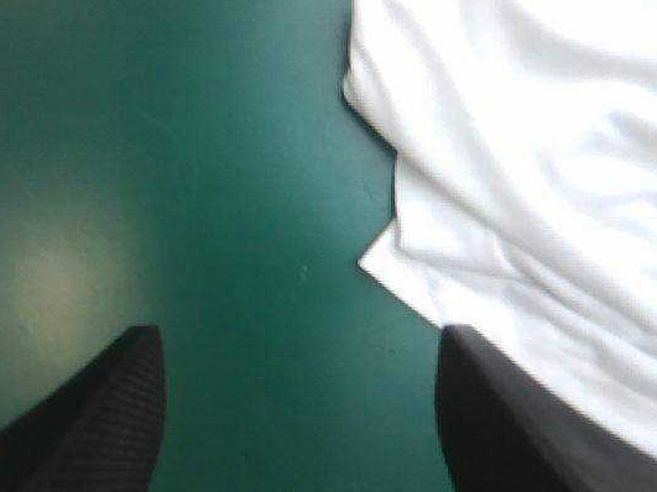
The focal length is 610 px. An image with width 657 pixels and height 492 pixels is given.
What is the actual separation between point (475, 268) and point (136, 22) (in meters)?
0.19

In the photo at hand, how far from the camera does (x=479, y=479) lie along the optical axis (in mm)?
100

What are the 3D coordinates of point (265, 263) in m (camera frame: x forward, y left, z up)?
(0.277, 0.029, -0.008)

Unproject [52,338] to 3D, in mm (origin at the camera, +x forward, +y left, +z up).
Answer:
(276, 125, -42)

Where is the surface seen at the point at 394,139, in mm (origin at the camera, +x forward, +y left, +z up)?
(274, -29, 48)

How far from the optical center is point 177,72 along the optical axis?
0.899 ft

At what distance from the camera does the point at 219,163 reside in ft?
0.90

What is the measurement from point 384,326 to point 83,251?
0.14 metres

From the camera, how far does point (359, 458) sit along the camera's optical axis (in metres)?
0.28

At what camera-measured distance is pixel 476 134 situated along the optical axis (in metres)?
0.28

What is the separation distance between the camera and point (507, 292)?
0.28m

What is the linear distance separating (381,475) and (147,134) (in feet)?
0.61

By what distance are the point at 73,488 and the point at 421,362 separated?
0.719 ft

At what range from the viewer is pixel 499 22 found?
27.8 centimetres

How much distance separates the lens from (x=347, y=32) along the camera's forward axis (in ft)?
0.91

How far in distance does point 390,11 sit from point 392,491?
21.7cm

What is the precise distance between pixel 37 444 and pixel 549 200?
24.8cm

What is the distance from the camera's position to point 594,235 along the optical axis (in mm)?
281
